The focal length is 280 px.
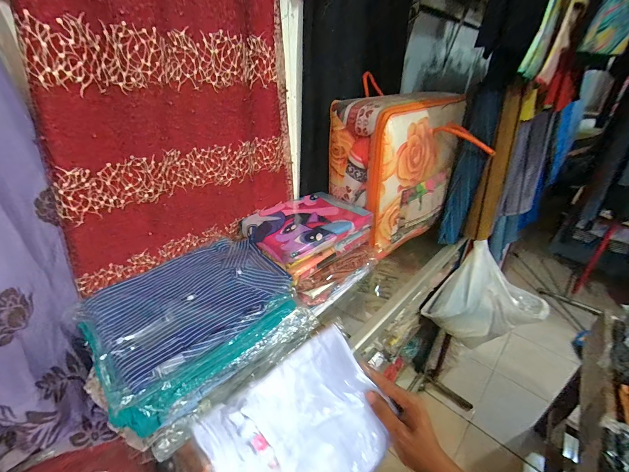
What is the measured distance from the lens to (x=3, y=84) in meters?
0.349

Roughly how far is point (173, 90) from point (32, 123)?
0.205 m

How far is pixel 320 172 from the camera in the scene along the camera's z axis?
83.7cm

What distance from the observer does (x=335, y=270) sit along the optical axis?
695 mm

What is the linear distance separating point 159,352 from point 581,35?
1.081 meters

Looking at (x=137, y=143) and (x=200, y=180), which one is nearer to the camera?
(x=137, y=143)

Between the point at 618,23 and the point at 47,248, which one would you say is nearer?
the point at 47,248

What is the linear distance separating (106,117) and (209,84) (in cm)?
18.4

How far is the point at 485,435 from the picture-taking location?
1.439m

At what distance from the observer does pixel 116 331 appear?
0.466m

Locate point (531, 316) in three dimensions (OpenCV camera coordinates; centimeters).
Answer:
(86.8, 32.0, 111.0)

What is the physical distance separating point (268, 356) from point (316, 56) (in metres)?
0.695

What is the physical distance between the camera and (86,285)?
19.65 inches

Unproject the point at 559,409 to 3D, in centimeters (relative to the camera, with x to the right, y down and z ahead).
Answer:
(120.9, 85.4, 136.8)

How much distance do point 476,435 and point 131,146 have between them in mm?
1949

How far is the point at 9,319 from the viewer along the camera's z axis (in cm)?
39.9

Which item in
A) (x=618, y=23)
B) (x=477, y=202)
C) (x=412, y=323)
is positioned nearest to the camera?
(x=618, y=23)

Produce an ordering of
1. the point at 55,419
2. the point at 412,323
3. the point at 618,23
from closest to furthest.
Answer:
the point at 55,419 → the point at 618,23 → the point at 412,323

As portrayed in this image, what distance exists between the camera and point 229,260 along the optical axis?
0.622 meters

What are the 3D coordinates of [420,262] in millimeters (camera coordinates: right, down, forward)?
(399, 100, 1047)

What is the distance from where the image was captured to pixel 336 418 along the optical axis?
0.407 metres

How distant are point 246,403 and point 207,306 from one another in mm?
192

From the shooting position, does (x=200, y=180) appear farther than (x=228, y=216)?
No
